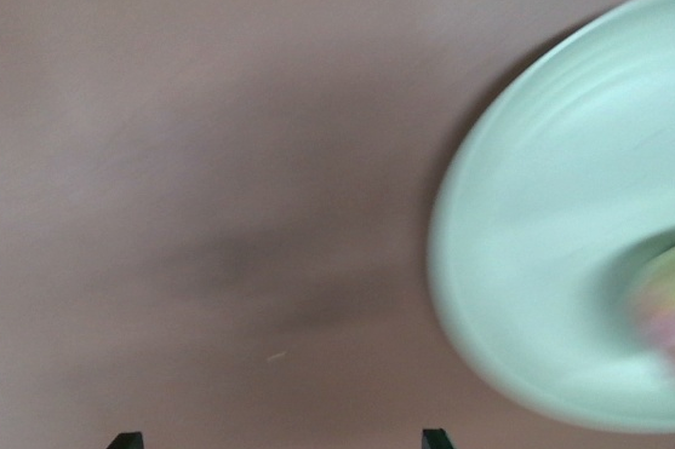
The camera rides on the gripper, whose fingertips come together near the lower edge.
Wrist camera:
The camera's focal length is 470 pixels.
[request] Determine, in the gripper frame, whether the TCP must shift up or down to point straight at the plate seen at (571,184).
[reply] Up
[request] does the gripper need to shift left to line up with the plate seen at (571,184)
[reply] No
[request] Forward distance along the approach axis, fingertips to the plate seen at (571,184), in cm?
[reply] 8.7 centimeters
